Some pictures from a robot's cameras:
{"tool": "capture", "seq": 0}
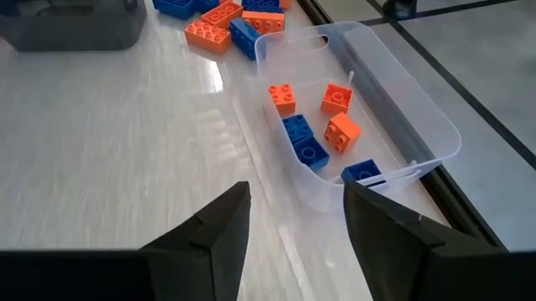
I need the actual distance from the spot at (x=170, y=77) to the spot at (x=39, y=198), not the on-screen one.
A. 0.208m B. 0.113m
A. 0.208m

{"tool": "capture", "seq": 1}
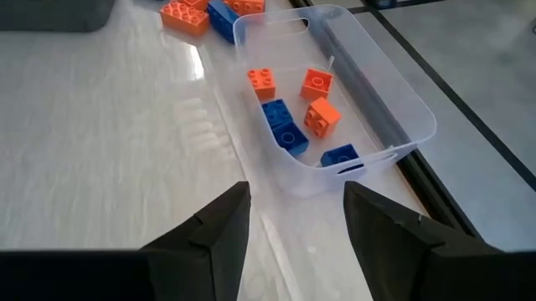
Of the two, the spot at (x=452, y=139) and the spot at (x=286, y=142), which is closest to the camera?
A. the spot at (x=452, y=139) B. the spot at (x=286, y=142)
B. the spot at (x=286, y=142)

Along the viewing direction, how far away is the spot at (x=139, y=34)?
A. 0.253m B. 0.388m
B. 0.388m

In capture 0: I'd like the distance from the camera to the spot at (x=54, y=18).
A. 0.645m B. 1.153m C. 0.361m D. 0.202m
C. 0.361m

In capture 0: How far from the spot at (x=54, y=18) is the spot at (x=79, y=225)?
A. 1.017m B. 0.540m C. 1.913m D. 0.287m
D. 0.287m

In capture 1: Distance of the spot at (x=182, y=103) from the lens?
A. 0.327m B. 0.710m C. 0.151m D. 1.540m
A. 0.327m

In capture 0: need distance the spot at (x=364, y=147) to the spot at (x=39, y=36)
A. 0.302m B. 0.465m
B. 0.465m

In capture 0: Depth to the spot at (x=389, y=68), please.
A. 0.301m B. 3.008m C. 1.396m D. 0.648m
A. 0.301m

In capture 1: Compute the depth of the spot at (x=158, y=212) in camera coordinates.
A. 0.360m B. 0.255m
B. 0.255m

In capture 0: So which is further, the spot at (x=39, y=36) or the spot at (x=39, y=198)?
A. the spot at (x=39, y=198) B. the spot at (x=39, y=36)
B. the spot at (x=39, y=36)

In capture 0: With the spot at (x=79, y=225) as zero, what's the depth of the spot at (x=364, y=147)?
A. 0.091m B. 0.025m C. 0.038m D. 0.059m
D. 0.059m

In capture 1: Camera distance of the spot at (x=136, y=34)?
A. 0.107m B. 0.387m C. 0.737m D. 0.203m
B. 0.387m

